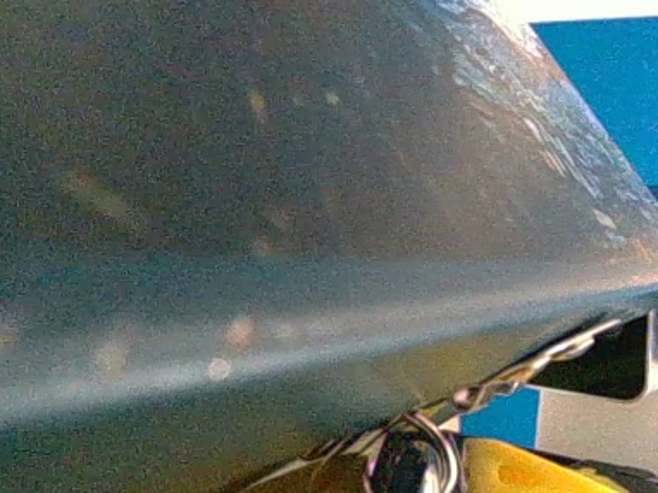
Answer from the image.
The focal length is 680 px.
(1) How much distance separates the camera from the surface at column 503, row 423? (in meters)
Solution: 0.597
(2) I want to know how far the surface at column 319, row 405 is from the camera. (in meters)
Solution: 0.063
(3) Q: distance between the surface at column 319, row 405 and the surface at column 571, row 488? (in meters)
Solution: 0.034
(4) How far into the scene is the surface at column 433, row 486, counting from the camera? (in meters)
Solution: 0.066
